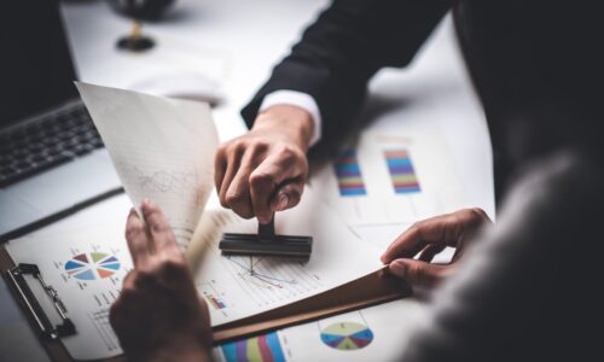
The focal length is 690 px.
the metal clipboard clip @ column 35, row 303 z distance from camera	668 mm.
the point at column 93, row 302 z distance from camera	674 mm.
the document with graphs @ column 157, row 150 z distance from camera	712 mm.
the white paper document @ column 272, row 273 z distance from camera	703 mm.
